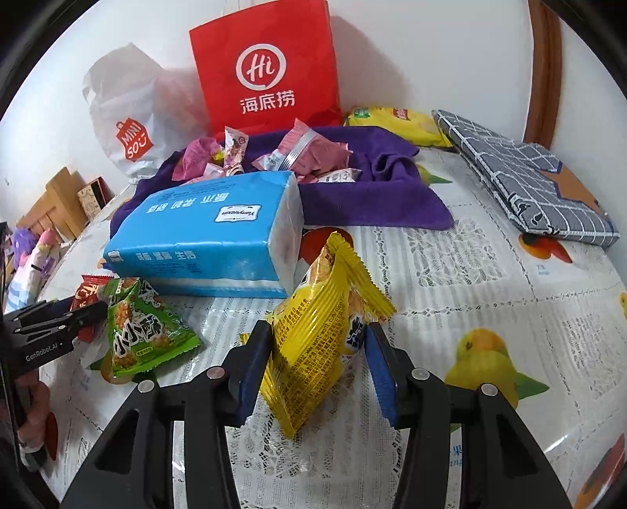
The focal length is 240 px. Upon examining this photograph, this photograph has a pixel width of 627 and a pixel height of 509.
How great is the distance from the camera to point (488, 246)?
17.1 centimetres

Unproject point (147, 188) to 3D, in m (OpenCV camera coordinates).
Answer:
(-0.239, -0.109, 0.264)

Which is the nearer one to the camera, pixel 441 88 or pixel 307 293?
pixel 307 293

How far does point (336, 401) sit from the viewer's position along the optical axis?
0.363ft

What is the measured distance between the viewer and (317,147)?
223 mm

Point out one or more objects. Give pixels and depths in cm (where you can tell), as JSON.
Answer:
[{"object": "grey checked cloth", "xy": [525, 180]}, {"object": "yellow snack packet", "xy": [318, 345], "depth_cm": 9.8}, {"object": "yellow chip bag", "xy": [396, 123], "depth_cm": 33.3}]

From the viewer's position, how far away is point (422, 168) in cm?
27.2

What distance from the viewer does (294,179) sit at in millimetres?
172

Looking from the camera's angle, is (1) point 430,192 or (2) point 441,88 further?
(2) point 441,88

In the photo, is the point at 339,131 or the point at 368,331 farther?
the point at 339,131

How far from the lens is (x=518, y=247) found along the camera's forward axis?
0.541 feet

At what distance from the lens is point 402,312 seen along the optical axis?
144 mm

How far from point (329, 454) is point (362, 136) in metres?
0.36

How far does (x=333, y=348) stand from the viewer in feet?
0.33

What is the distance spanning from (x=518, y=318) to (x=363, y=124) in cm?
34.3

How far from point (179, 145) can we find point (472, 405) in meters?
0.51

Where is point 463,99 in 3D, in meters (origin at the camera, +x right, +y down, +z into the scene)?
(0.299, -0.346, 0.343)

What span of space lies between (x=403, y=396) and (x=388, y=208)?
0.520 feet
